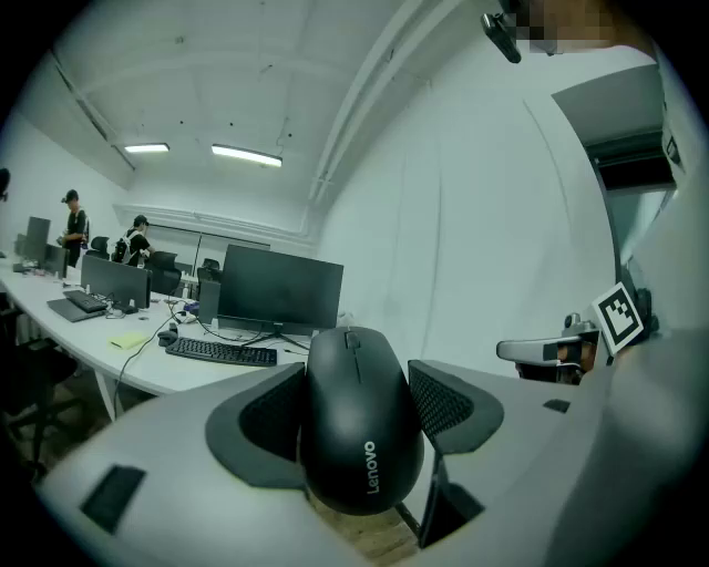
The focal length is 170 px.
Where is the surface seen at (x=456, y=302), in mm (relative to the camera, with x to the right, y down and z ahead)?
(351, 69, 524)

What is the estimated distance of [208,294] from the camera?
2.350 ft

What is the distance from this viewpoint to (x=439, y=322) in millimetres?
575

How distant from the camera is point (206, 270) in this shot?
2.24 metres

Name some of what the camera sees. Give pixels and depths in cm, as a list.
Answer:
- mouse (361, 431): 6.5 cm

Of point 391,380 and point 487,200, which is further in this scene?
point 487,200

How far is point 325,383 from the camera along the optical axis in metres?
0.09

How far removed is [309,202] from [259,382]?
353.7cm

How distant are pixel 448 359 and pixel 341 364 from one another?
1.855 ft

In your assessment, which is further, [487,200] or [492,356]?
[487,200]

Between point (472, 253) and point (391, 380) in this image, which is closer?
point (391, 380)

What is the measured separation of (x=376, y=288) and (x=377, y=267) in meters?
0.14

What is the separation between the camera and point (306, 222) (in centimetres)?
314.5

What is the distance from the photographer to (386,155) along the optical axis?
4.173ft

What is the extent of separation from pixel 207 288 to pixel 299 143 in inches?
103.53

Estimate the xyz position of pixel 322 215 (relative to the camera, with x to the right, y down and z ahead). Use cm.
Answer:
(-69.5, -145.0, 339.0)

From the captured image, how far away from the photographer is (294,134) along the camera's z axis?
76.66 inches

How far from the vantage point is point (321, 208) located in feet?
10.95
